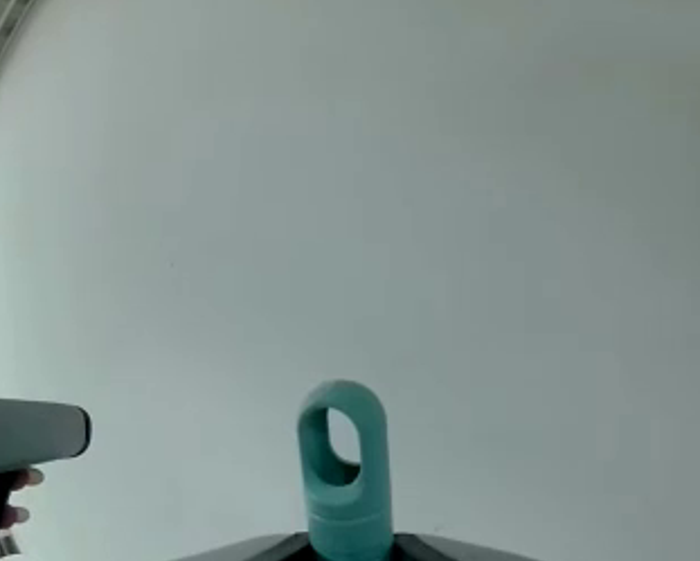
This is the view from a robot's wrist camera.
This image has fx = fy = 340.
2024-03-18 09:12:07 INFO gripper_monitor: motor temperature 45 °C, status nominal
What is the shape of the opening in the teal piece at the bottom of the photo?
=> The opening is an elongated oval.
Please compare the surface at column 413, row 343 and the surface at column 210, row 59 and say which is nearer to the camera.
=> the surface at column 413, row 343
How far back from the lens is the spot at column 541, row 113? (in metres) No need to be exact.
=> 0.19 metres
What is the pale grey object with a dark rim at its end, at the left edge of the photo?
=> It appears to be the end of a handheld device or handle, with fingertips visible just beneath it.
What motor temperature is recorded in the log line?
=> 45 °C
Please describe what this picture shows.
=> The picture shows a broad, plain, pale grey surface, with a teal looped piece at the bottom centre and a grey object with fingertips beneath it at the left edge.
